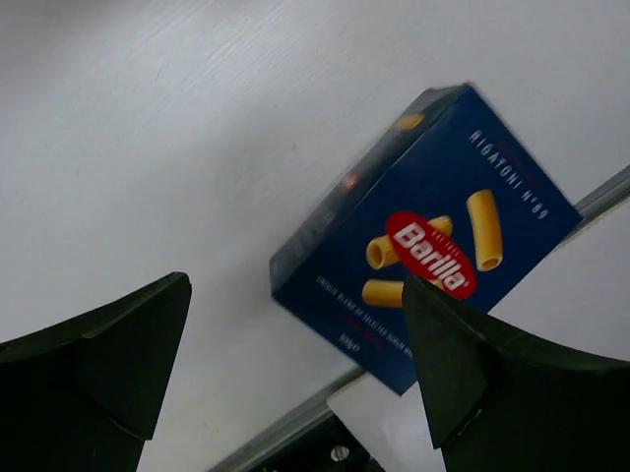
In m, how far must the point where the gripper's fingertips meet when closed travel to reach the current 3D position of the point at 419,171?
0.148

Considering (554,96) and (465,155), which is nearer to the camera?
(465,155)

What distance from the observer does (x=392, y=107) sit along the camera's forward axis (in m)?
0.314

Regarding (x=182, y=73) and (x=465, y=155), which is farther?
(x=182, y=73)

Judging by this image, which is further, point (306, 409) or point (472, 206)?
point (306, 409)

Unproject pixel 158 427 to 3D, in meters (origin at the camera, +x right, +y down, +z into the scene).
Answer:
(-0.146, 0.185, 0.377)

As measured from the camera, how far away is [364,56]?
29.9 cm

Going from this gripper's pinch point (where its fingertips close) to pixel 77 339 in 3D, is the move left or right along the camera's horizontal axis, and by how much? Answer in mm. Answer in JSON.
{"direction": "left", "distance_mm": 45}

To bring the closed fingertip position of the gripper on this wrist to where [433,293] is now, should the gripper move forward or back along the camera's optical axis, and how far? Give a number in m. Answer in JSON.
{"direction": "back", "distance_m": 0.031}

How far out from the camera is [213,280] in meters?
0.339

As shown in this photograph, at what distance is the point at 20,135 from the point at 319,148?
0.227 m

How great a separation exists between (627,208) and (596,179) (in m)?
0.046

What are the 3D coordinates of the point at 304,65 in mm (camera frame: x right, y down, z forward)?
(-2, -134, 296)

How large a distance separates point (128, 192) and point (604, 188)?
42.7cm

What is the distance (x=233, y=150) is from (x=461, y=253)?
0.624ft

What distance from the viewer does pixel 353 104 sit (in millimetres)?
309

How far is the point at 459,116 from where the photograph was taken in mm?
249

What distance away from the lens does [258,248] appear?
1.099ft

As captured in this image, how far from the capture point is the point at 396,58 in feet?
0.993

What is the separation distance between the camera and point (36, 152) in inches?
11.47

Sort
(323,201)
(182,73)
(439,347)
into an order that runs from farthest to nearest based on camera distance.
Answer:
(323,201)
(182,73)
(439,347)

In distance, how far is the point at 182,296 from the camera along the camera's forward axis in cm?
14.5

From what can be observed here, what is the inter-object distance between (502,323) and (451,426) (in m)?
0.030

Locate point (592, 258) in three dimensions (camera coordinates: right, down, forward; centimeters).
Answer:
(27.9, 1.8, 37.4)

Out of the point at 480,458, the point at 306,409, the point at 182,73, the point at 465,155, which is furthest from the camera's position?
the point at 306,409

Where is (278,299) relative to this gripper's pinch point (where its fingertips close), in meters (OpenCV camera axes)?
(-0.015, 0.025, 0.120)

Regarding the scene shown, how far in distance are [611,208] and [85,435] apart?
0.446m
